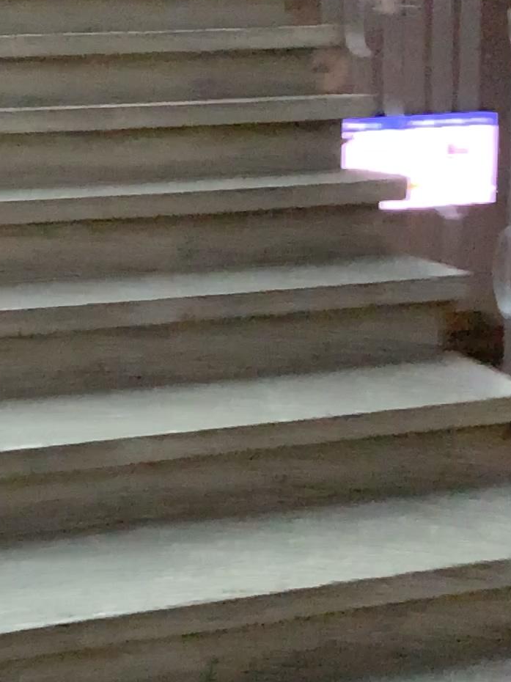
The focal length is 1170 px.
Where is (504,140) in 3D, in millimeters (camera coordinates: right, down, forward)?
(395, -316, 1896)

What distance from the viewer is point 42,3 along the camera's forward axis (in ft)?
10.1

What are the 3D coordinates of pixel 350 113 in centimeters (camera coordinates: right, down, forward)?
(20, -49, 258)

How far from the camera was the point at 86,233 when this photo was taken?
7.78 ft

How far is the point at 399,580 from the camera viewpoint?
1.67m

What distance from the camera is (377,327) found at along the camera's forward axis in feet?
7.27

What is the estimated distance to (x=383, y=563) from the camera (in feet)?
5.48

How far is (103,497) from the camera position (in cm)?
184

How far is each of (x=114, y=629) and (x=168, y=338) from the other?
0.70m

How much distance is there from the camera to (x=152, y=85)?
2849mm

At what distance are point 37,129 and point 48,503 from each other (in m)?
1.12

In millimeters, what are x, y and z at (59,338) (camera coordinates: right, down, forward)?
(-351, -4, 2086)

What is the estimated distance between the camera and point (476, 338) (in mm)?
2247

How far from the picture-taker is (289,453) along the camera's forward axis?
1.92 meters
